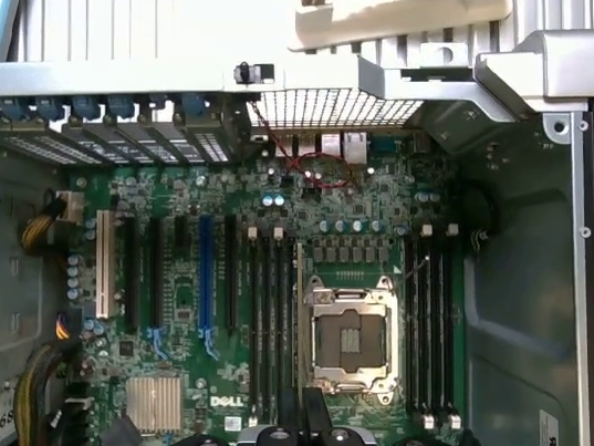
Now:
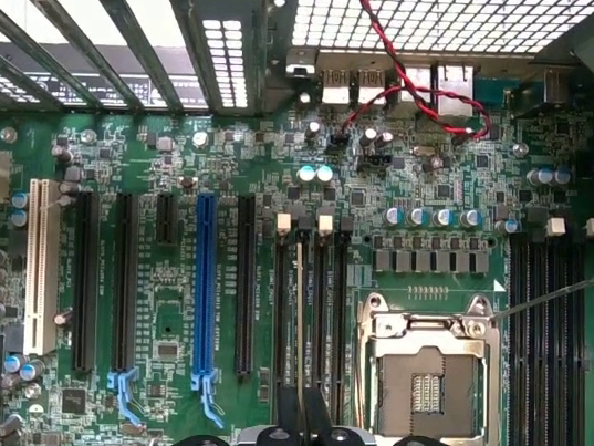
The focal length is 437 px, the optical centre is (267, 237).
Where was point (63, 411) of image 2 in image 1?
[120, 354]
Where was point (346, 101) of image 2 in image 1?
[291, 154]
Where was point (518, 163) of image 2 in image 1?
[408, 188]
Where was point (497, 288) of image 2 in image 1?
[396, 271]
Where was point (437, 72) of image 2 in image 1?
[343, 137]
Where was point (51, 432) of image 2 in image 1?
[113, 367]
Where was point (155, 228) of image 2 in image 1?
[173, 238]
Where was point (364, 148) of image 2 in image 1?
[306, 183]
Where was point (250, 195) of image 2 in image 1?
[233, 215]
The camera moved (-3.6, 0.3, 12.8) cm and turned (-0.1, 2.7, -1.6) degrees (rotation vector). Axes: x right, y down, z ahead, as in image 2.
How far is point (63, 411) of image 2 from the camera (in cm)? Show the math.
In image 1: (120, 354)
Lens distortion: small
With the camera's turn undone = (120, 354) rotated by (0.1, -2.7, 1.6) degrees = (93, 351)
Parallax in y = 351 - 411 = -60 px
Pixels from centre = 351 - 237 = 114 px
Depth = (focal length * move down - pixels from centre * move ahead) / parallax = (437 * 0.3 - 114 * 12.8) / (-60) = (131.1 - 1459.2) / (-60) = -1328.1 / (-60) = 22.1 cm
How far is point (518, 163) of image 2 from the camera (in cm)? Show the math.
In image 1: (408, 188)
Lens distortion: small
With the camera's turn undone = (408, 188) rotated by (0.1, -2.7, 1.6) degrees = (387, 192)
Parallax in x = 387 - 518 = -131 px
Pixels from centre = 387 - 267 = 120 px
Depth = (focal length * move right - pixels from centre * move ahead) / parallax = (437 * (-3.6) - 120 * 12.8) / (-131) = (-1573.2 - 1536) / (-131) = -3109.2 / (-131) = 23.7 cm
